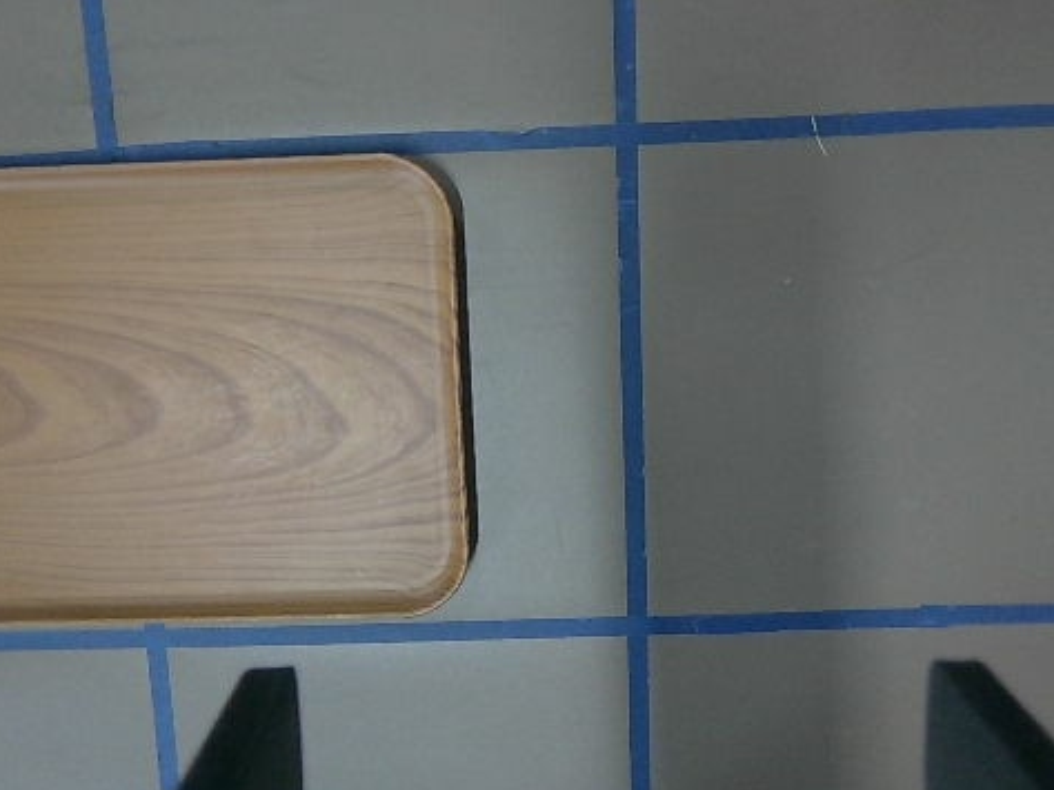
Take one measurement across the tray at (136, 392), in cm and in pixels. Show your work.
Physical span ≈ 22.4 cm
Edges: (129, 165), (146, 616)
Apparent span = √((146 − 129)² + (616 − 165)²) = 451 px
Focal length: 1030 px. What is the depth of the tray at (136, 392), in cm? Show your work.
Distance from the camera = focal length × physical span ÷ apparent span = 1030 × 22.4 ÷ 451 = 51.2 cm
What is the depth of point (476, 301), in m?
0.49
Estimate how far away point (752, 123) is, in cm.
47.6
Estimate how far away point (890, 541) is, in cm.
50.4
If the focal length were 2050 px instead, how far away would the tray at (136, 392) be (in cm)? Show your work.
Distance from the camera = focal length × physical span ÷ apparent span = 2050 × 22.4 ÷ 451 = 101.8 cm
